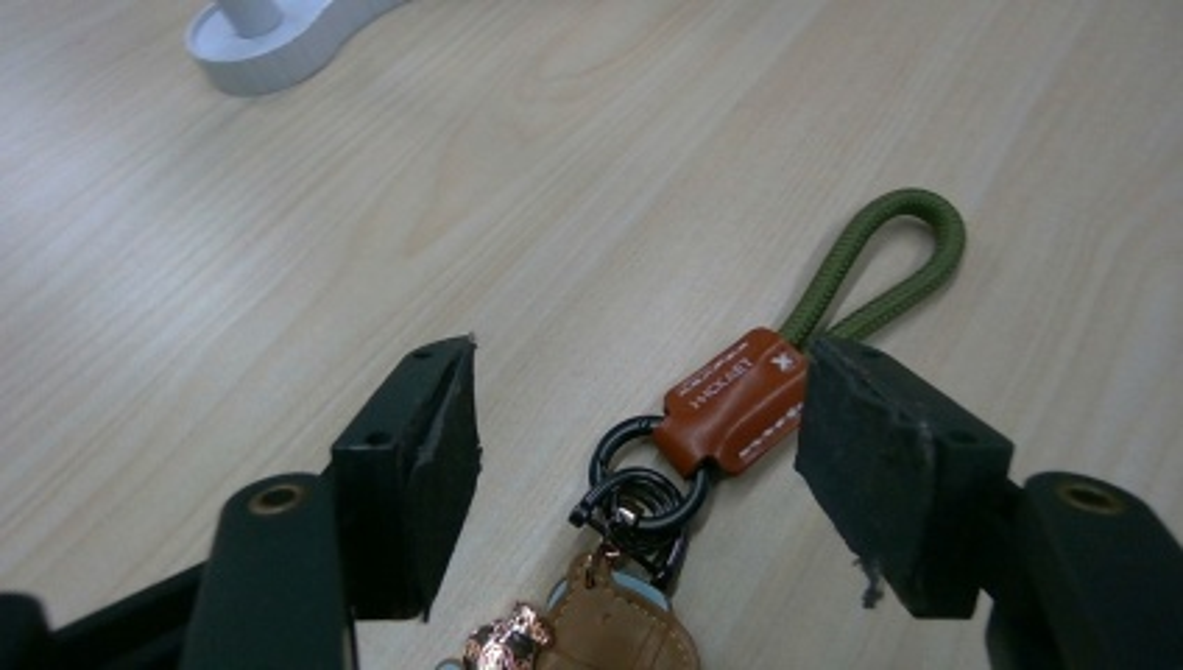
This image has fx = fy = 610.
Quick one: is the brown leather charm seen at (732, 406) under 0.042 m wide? yes
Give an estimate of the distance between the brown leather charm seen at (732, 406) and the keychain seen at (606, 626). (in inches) Estimated: 2.1 in.
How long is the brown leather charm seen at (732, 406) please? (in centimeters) I make the brown leather charm seen at (732, 406) about 3.8 cm.
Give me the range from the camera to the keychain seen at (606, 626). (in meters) Depth: 0.121 m.
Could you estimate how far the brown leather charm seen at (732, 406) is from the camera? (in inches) Roughly 5.3 in from the viewpoint.
